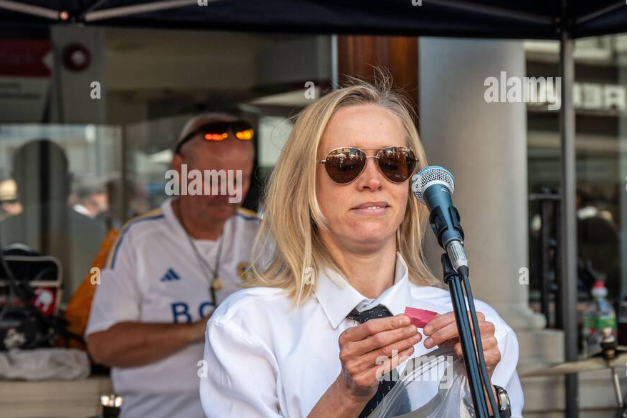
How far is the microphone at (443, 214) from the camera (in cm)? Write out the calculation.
Edge pixels: (437, 165), (455, 271)
Actual span across the view ≈ 18.0 cm
Span in pixels = √((455 − 437)² + (271 − 165)²) = 108 px
Focal length ≈ 1040 px
Distance = focal length × actual span / span in pixels = 1040 × 18.0 / 108 = 173.3 cm
